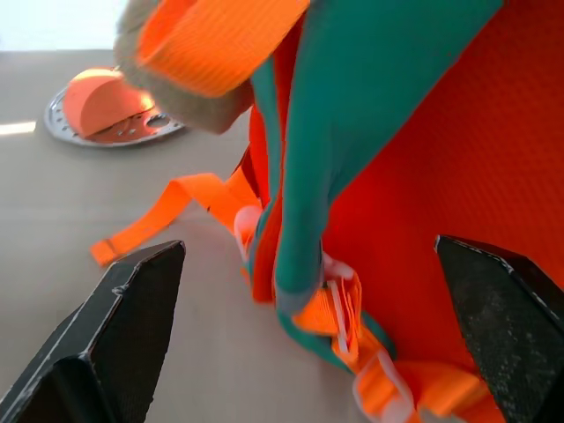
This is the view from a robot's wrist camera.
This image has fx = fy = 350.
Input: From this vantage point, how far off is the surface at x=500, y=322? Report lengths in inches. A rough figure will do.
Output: The distance between the lens and the surface at x=500, y=322 is 3 in.
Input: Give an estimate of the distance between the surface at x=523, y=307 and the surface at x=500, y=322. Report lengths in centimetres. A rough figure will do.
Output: The vector from the surface at x=523, y=307 to the surface at x=500, y=322 has a length of 1 cm.
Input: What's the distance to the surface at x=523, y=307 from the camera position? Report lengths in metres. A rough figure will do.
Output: The estimated depth of the surface at x=523, y=307 from the camera is 0.07 m.
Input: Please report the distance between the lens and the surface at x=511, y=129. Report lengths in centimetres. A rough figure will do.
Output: The surface at x=511, y=129 sits 9 cm from the camera.
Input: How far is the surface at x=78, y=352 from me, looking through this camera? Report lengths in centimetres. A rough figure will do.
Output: The distance between the lens and the surface at x=78, y=352 is 6 cm.
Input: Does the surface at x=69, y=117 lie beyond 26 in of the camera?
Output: no
